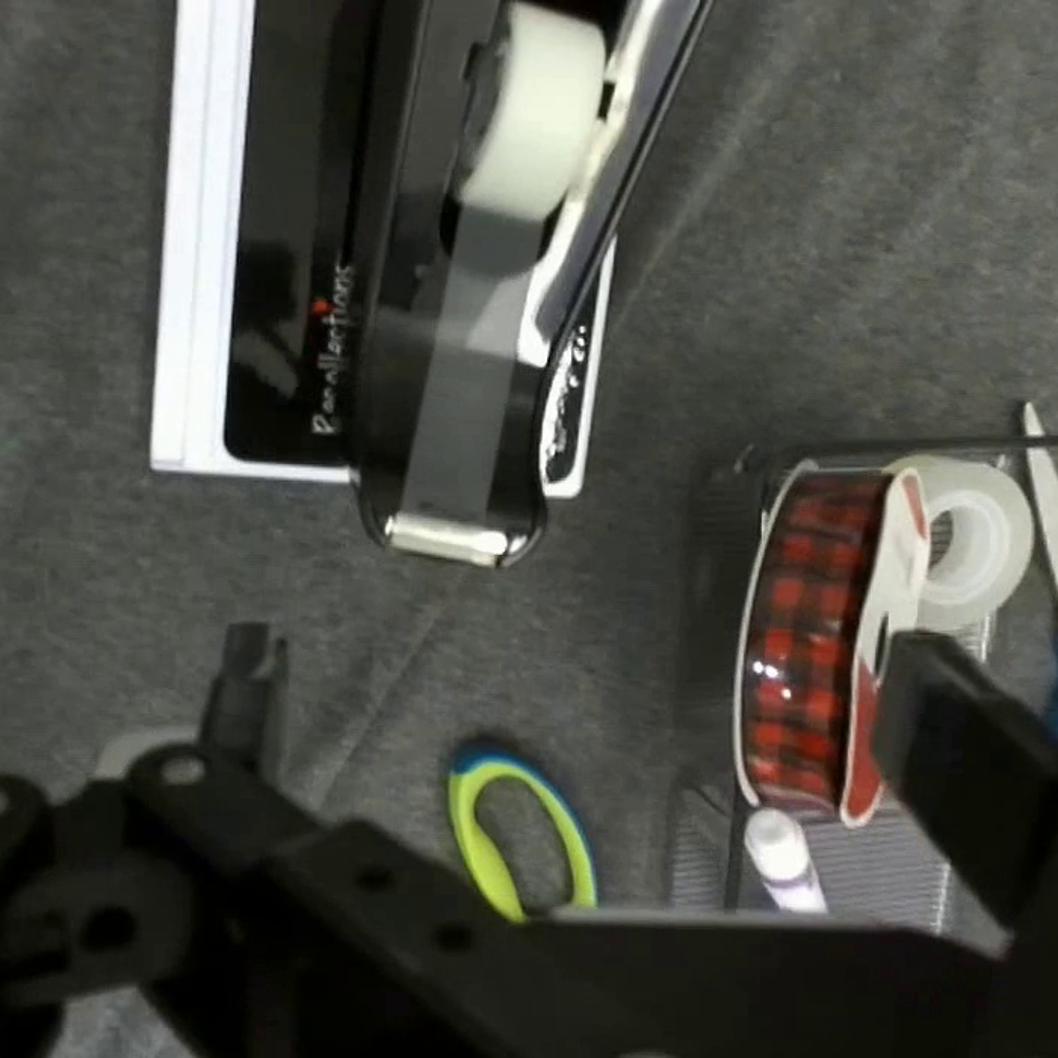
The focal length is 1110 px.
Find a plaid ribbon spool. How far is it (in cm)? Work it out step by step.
Pixel: (818, 561)
Opposite edges: (779, 806), (831, 473)
Apparent size = √((831 - 779)² + (806 - 473)²) = 337 px
Real size ≈ 9.1 cm
Depth = focal length · real size / apparent size = 1110 · 9.1 / 337 = 30.0 cm
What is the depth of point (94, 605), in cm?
32.1
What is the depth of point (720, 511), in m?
0.35
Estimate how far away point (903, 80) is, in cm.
33.4
